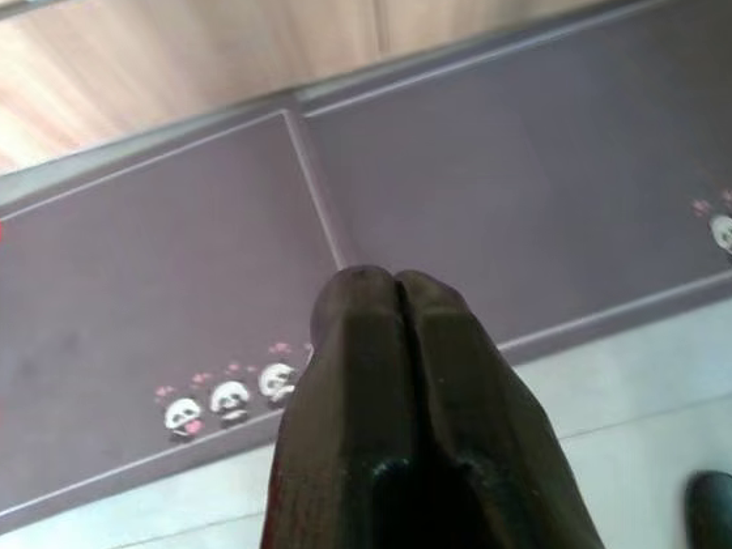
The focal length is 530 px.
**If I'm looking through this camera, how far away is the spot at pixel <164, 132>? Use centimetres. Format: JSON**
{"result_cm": 76.8}

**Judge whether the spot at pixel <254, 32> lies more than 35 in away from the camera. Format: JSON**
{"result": false}

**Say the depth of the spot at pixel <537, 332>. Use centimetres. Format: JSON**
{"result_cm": 64.6}

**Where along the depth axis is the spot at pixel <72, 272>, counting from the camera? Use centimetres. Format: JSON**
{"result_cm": 74.4}

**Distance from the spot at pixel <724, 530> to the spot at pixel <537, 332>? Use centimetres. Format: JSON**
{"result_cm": 27.6}

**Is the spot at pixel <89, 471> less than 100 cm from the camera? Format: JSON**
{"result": true}

